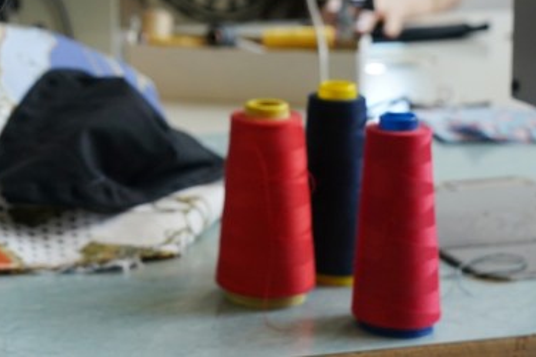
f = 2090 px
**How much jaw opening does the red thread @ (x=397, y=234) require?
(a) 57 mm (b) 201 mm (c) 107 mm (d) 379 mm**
(a)

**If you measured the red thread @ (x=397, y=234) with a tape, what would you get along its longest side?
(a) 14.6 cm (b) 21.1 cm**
(a)

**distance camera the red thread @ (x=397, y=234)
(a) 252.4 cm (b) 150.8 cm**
(b)

